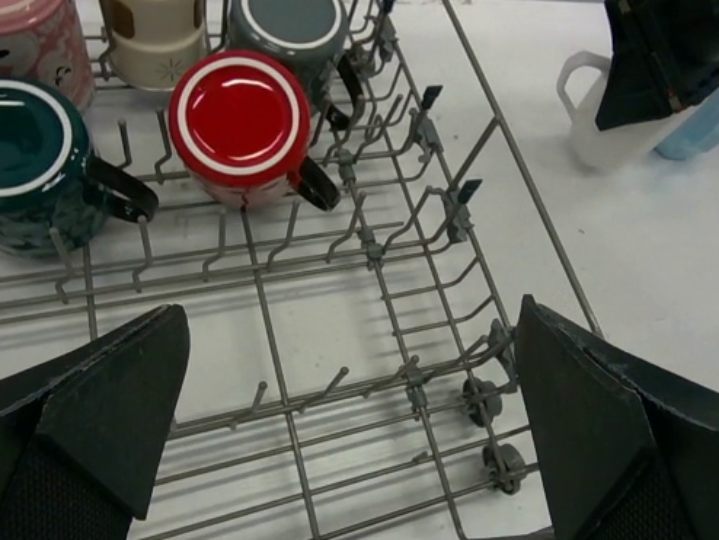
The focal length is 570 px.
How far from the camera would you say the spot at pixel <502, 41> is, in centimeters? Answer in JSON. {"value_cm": 63.8}
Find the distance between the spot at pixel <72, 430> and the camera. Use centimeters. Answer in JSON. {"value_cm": 9.6}
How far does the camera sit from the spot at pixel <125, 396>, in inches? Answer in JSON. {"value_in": 4.5}
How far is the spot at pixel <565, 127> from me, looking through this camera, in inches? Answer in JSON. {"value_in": 23.4}
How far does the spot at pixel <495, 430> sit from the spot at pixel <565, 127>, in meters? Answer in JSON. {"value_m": 0.343}
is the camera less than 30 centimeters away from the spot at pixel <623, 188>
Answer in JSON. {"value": false}
